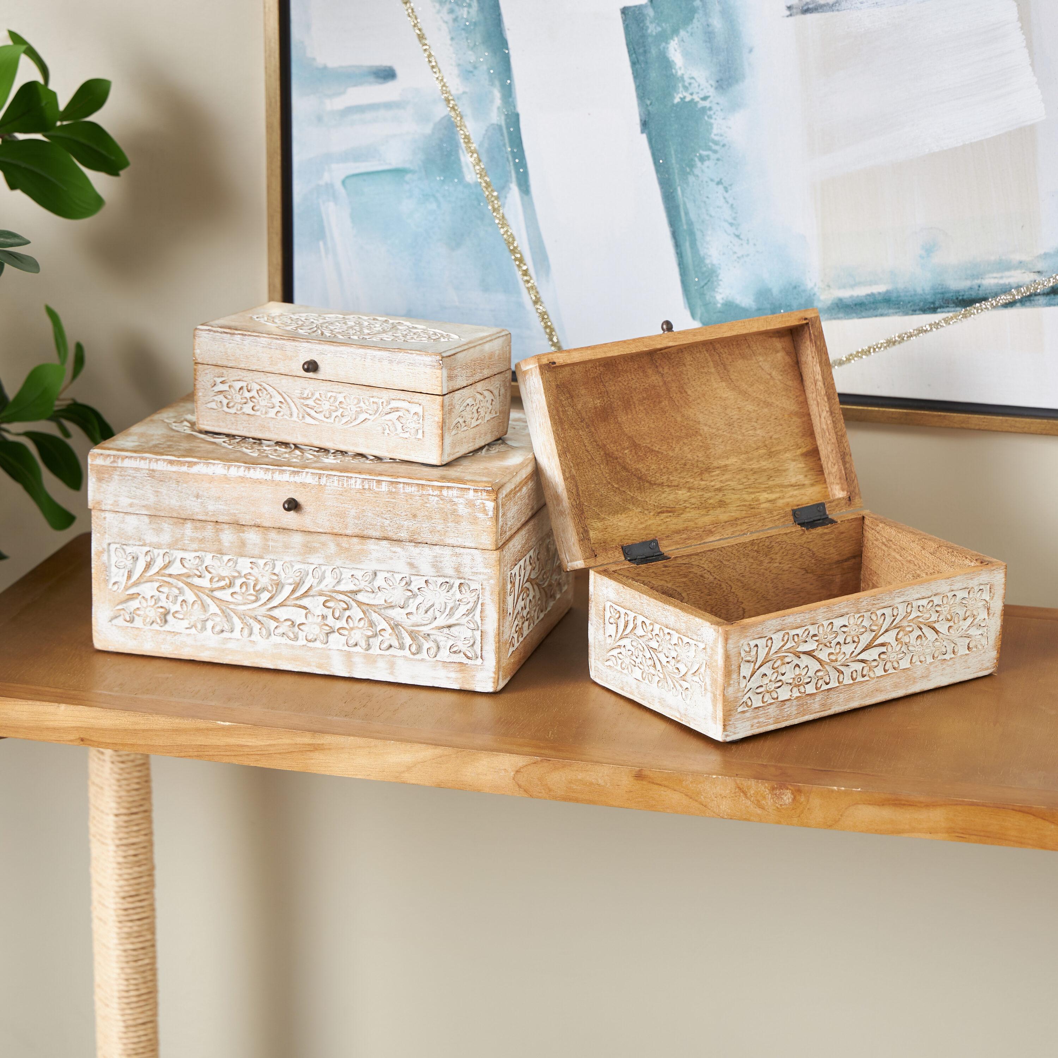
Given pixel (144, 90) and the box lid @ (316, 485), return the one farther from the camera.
Pixel (144, 90).
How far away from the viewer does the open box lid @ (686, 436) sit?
Approx. 1.24 m.
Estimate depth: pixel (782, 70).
Approx. 1.29 m.
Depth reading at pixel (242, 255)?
Approx. 1.45 m.
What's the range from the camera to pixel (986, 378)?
Approx. 1.31 m.
